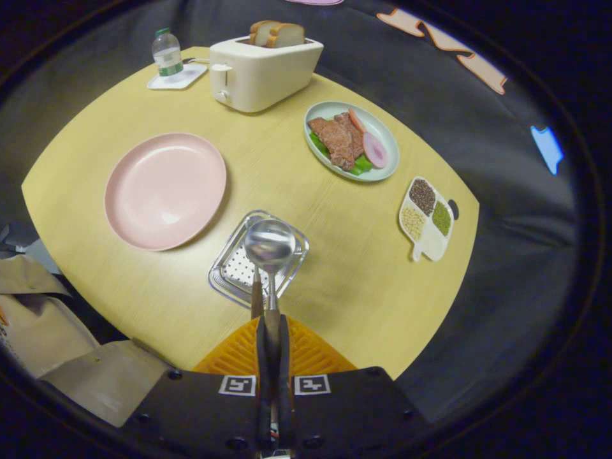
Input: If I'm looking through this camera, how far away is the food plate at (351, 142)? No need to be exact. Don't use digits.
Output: thirty-three centimetres
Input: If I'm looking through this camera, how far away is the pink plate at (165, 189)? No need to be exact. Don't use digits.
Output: twenty-eight centimetres
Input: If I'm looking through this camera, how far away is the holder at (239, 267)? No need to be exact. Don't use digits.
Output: twenty-eight centimetres
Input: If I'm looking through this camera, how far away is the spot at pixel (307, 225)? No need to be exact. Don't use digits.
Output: thirty-four centimetres
